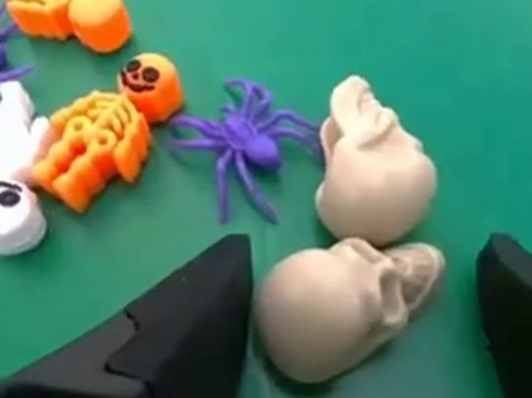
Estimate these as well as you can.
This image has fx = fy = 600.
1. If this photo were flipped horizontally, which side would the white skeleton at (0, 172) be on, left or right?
right
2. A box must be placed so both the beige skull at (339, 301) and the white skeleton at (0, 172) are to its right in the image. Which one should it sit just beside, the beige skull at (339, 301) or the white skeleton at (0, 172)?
the white skeleton
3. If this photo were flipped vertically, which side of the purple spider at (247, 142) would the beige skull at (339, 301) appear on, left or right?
right
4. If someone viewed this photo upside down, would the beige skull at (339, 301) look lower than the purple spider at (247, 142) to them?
no
